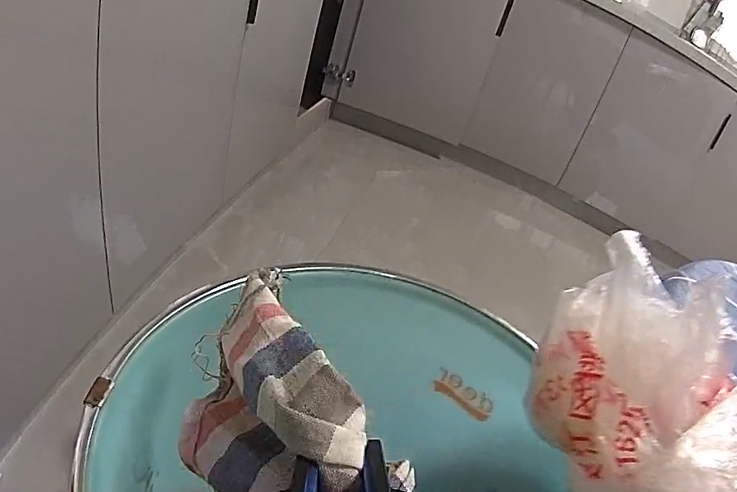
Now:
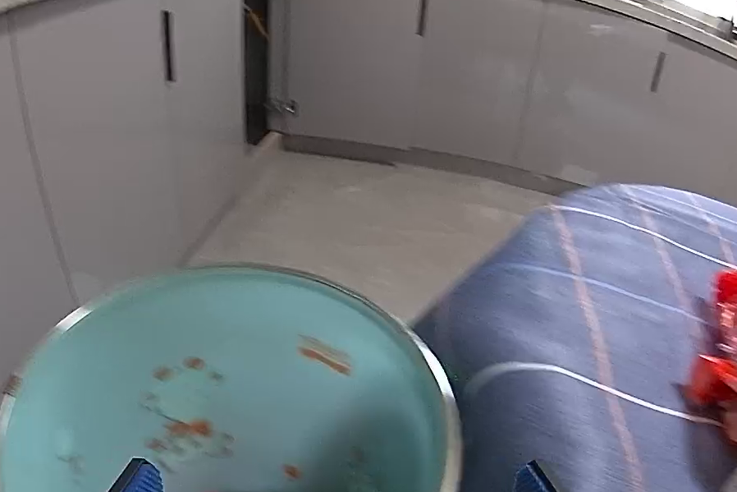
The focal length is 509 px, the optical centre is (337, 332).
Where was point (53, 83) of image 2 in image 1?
out of view
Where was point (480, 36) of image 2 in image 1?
[556, 53]
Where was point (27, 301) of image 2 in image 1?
[53, 230]
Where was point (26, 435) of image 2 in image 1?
[110, 460]
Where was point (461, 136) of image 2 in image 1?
[512, 146]
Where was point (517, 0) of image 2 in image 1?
[601, 26]
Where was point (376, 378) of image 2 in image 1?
[523, 436]
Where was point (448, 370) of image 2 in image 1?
hidden
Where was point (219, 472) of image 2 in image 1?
hidden
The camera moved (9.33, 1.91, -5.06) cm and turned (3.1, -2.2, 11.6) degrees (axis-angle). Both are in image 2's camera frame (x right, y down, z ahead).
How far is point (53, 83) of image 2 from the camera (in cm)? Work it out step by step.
Same point in image 1: out of view, so can't triangulate
Depth: about 57.4 cm
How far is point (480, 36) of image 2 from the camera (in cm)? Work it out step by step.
Same point in image 1: (556, 53)
Lens distortion: too large to triangulate
Depth: about 138.5 cm
